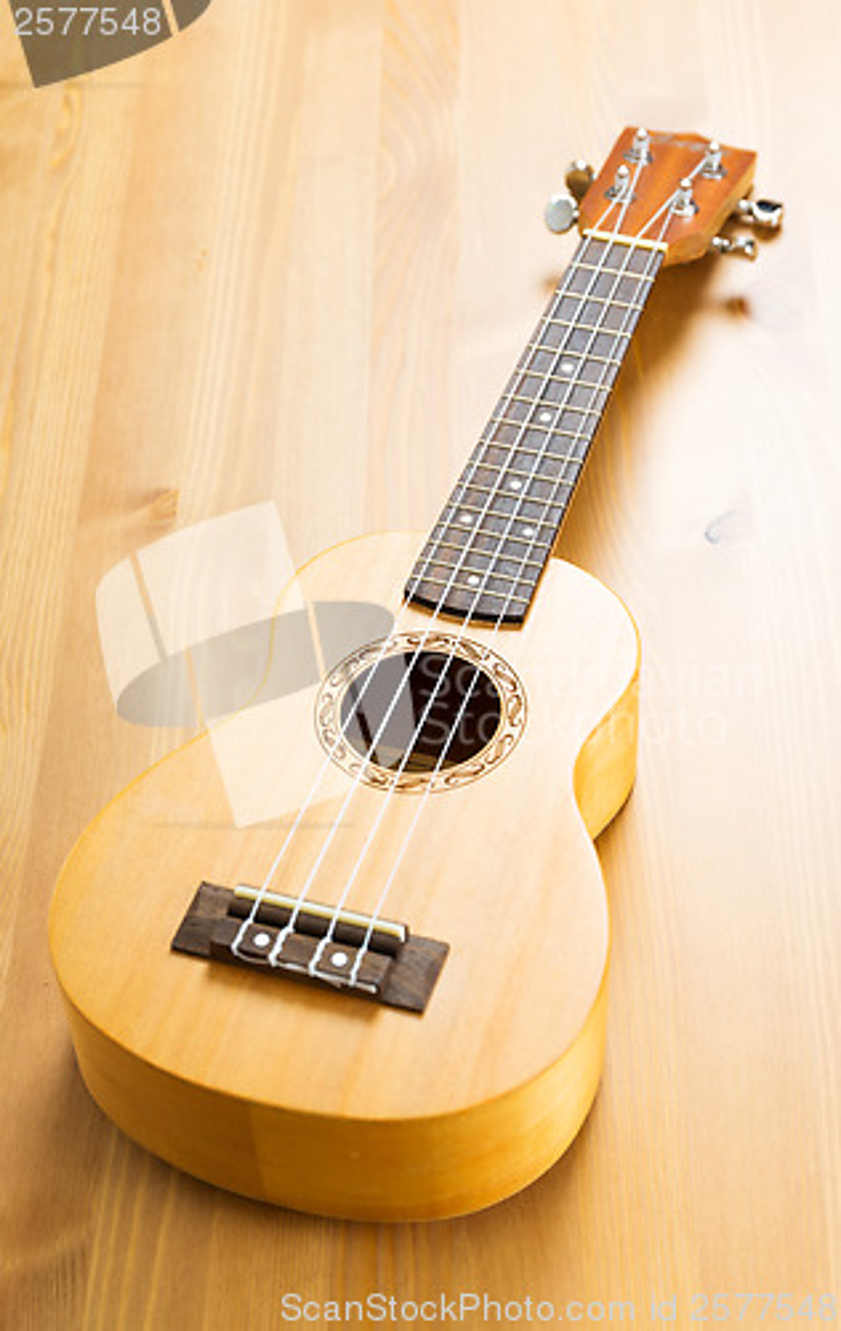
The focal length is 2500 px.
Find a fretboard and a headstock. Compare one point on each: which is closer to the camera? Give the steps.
Fretboard: pixel (536, 443), depth: about 98.6 cm
Headstock: pixel (666, 195), depth: about 109.1 cm
Comparison: 98.6 < 109.1
Closer: fretboard
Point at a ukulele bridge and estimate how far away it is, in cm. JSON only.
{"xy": [312, 943], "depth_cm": 84.1}
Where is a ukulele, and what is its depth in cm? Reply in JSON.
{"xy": [403, 815], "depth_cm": 87.4}
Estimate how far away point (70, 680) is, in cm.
101.4
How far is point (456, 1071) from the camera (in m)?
0.810
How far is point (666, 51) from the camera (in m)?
1.260
